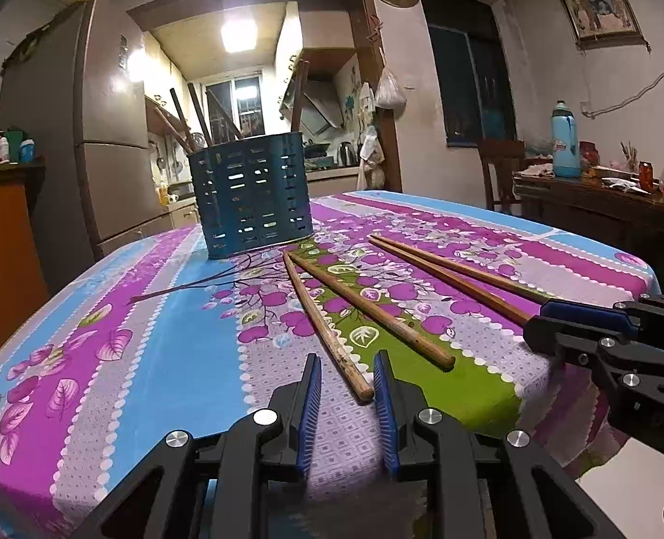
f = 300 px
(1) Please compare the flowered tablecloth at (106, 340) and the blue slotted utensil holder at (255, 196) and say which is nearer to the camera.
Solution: The flowered tablecloth is nearer the lens.
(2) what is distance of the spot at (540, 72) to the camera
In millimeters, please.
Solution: The depth is 1483 mm.
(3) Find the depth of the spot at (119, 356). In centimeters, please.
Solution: It's 16.3 cm away.
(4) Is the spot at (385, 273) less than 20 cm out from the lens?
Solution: no
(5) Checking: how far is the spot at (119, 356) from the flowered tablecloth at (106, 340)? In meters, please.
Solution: ~0.043 m
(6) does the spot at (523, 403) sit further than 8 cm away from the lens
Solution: yes
